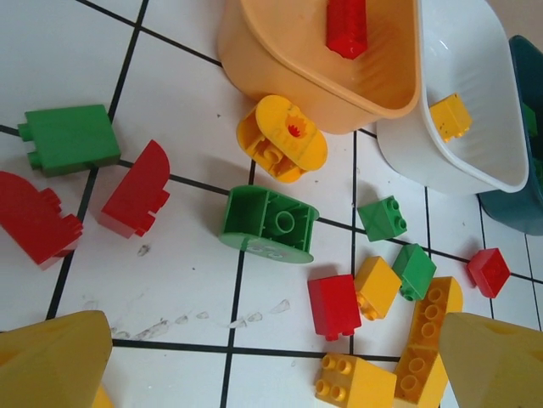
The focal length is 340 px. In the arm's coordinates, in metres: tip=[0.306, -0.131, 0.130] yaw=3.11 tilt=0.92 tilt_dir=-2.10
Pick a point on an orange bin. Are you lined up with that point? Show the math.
Orange bin: pixel (274, 53)
Spot straight below the gripper: (163, 320)
Error right in the image ≈ 0.032 m
Error up in the image ≈ 0.151 m
Image right, in the arm's axes = (cos(yaw), sin(yaw)) = (cos(3.11), sin(3.11)) = (-1.000, 0.032)
Image up, in the arm's axes = (-sin(yaw), cos(yaw)) = (-0.032, -1.000)
Move = error right * image right + error up * image up = 0.032 * (-1.000, 0.032) + 0.151 * (-0.032, -1.000) = (-0.037, -0.150) m
Goal = tip + move = (0.306, -0.131) + (-0.037, -0.150) = (0.269, -0.281) m
Distance to move = sqrt((-0.037)^2 + (-0.150)^2) = 0.154 m
Lined up (within 0.02 m)? 0.154 >= 0.02, so no
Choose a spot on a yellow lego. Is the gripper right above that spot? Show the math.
Yellow lego: pixel (277, 136)
Spot straight below the gripper: (163, 320)
Error right in the image ≈ 0.055 m
Error up in the image ≈ 0.118 m
Image right, in the arm's axes = (cos(yaw), sin(yaw)) = (cos(3.11), sin(3.11)) = (-1.000, 0.032)
Image up, in the arm's axes = (-sin(yaw), cos(yaw)) = (-0.032, -1.000)
Move = error right * image right + error up * image up = 0.055 * (-1.000, 0.032) + 0.118 * (-0.032, -1.000) = (-0.059, -0.116) m
Goal = tip + move = (0.306, -0.131) + (-0.059, -0.116) = (0.247, -0.247) m
Distance to move = sqrt((-0.059)^2 + (-0.116)^2) = 0.130 m
Lined up (within 0.02 m)? 0.130 >= 0.02, so no
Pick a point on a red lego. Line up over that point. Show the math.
Red lego: pixel (140, 195)
Spot straight below the gripper: (163, 320)
Error right in the image ≈ -0.026 m
Error up in the image ≈ 0.061 m
Image right, in the arm's axes = (cos(yaw), sin(yaw)) = (cos(3.11), sin(3.11)) = (-1.000, 0.032)
Image up, in the arm's axes = (-sin(yaw), cos(yaw)) = (-0.032, -1.000)
Move = error right * image right + error up * image up = -0.026 * (-1.000, 0.032) + 0.061 * (-0.032, -1.000) = (0.024, -0.062) m
Goal = tip + move = (0.306, -0.131) + (0.024, -0.062) = (0.330, -0.193) m
Distance to move = sqrt(0.024^2 + (-0.062)^2) = 0.066 m
Lined up before moving (within 0.02 m)? 0.066 >= 0.02, so no
